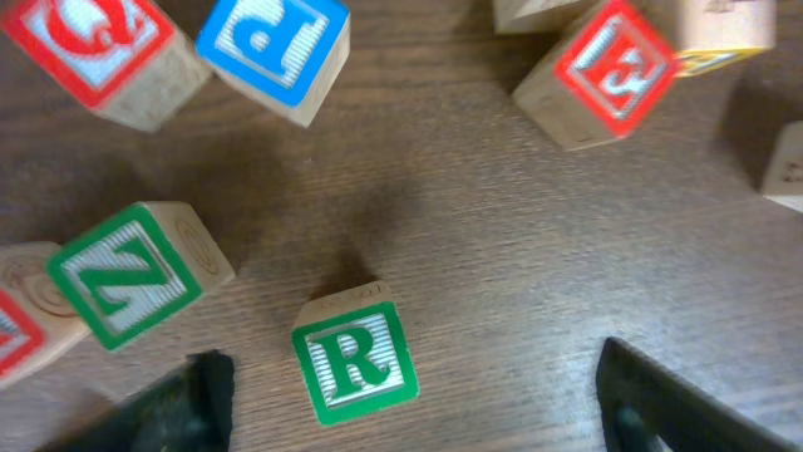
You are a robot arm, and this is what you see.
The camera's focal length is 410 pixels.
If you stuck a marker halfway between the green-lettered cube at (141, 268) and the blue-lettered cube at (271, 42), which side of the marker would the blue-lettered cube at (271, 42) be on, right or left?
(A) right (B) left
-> (A) right
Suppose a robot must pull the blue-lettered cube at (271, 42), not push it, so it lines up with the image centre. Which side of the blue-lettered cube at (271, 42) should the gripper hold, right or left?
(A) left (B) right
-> (B) right
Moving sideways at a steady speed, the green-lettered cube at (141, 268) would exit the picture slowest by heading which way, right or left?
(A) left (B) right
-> (B) right
